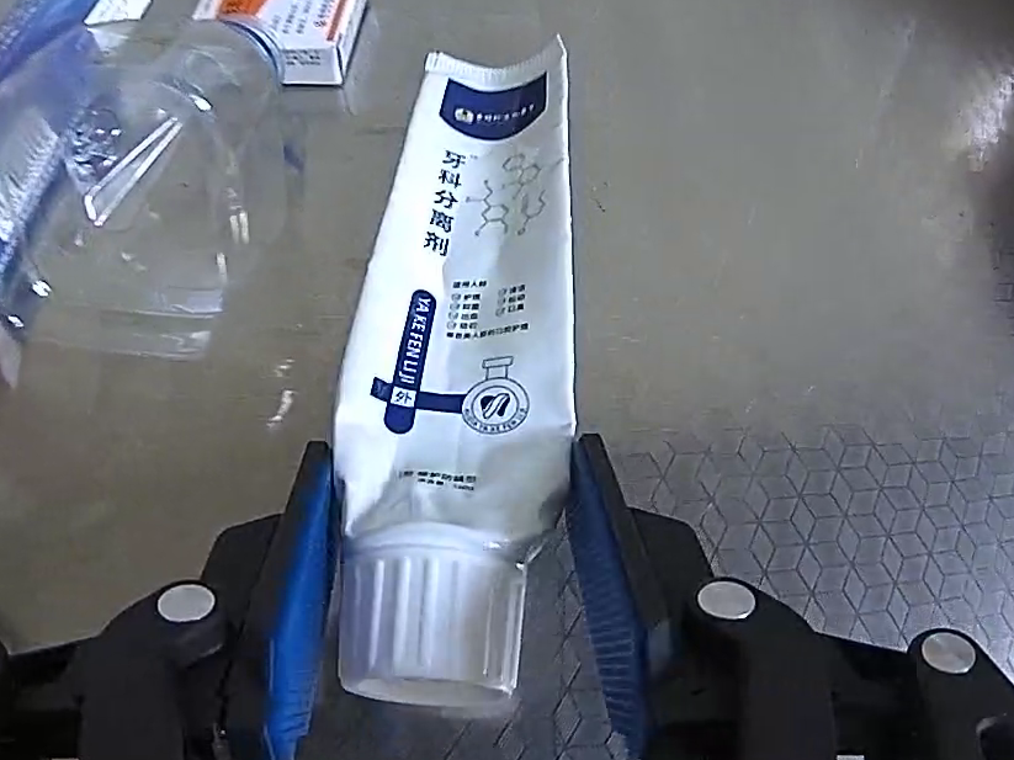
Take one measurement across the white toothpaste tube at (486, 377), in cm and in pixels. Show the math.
Actual size ≈ 4.0 cm
Endpoints: (338, 381), (574, 376)
Size in pixels = √((574 - 338)² + (381 - 376)²) = 236 px
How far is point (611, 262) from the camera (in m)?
0.173
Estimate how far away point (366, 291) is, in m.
0.142
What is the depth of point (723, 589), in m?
0.076
